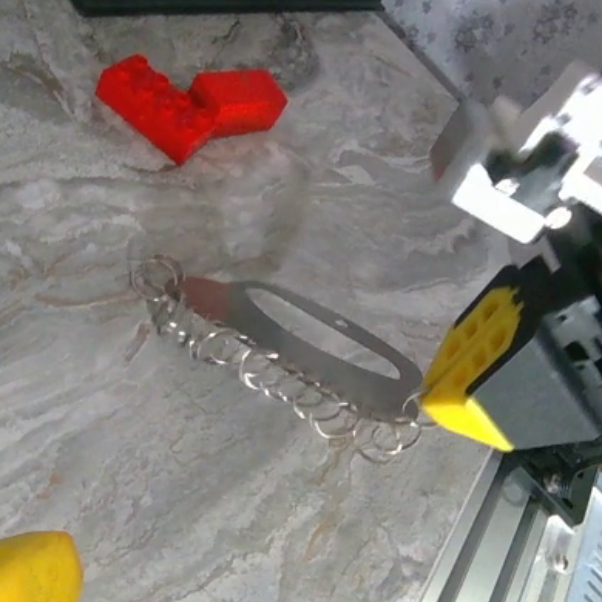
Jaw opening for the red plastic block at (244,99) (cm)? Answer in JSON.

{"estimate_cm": 3.8}

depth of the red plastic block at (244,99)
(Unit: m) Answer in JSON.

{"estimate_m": 0.384}

